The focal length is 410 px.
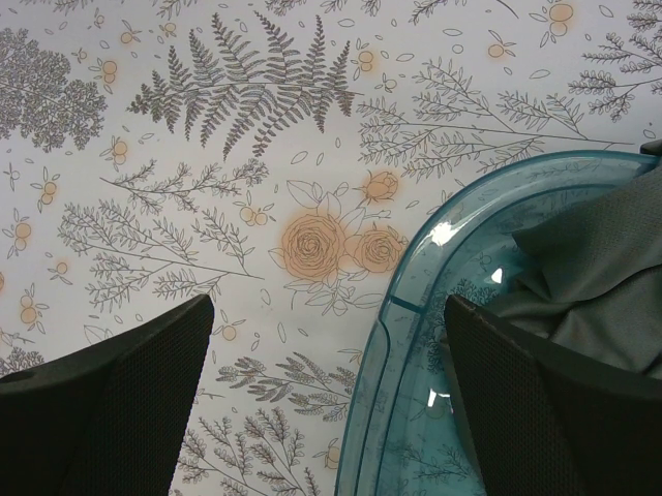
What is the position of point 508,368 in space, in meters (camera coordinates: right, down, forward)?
(0.042, 0.027, 0.096)

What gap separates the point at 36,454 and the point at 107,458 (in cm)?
2.1

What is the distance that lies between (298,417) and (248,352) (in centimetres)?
5.1

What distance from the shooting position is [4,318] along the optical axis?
0.287 meters

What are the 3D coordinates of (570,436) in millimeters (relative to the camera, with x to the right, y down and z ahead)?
(42, 32, 71)

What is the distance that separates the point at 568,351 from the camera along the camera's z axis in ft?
0.305

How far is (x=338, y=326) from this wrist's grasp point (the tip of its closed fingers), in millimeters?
103

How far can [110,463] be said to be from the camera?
8.1 centimetres

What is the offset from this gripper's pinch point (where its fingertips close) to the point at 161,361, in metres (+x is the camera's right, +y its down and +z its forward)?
(-0.043, 0.009, -0.044)

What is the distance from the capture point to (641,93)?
0.228 metres

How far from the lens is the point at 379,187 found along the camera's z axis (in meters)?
0.249

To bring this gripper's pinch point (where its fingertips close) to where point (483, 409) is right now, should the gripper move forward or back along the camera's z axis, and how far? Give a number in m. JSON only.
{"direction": "back", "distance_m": 0.038}

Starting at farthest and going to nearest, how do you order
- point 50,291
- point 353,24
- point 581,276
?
point 50,291 > point 353,24 > point 581,276

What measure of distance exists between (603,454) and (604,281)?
5.49 inches

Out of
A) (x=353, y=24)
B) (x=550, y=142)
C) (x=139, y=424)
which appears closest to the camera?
(x=139, y=424)

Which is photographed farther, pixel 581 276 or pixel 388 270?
pixel 388 270

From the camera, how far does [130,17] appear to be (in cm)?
28.5

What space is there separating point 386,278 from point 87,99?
24.5 centimetres

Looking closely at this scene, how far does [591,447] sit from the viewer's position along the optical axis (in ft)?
0.213

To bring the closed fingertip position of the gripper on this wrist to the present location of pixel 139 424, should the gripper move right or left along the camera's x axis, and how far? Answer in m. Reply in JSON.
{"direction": "left", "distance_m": 0.043}

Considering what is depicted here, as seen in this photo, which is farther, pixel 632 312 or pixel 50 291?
pixel 50 291

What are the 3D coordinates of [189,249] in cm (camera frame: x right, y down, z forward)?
(-9.3, -0.2, 26.7)

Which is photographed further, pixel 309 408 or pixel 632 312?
pixel 309 408

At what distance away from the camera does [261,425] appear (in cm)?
25.3

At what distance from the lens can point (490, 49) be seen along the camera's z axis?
0.243 meters
